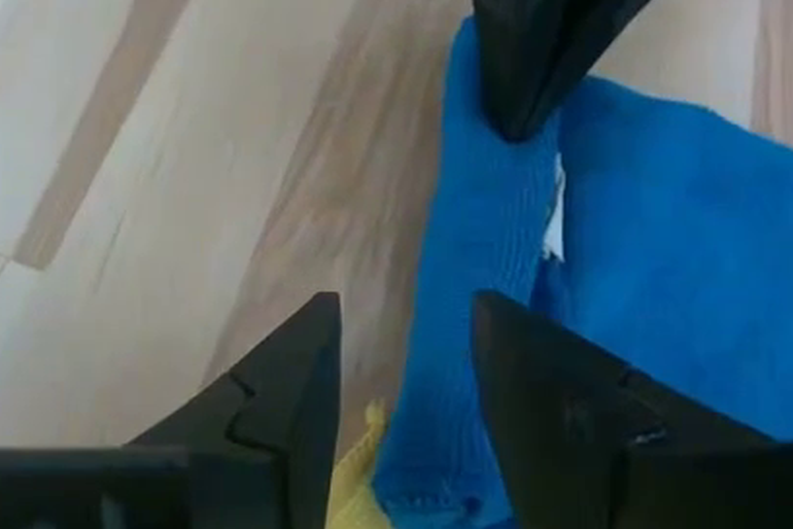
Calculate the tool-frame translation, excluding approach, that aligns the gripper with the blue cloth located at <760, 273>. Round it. right 11 cm; down 3 cm
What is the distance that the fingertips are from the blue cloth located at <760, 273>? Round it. about 13 cm
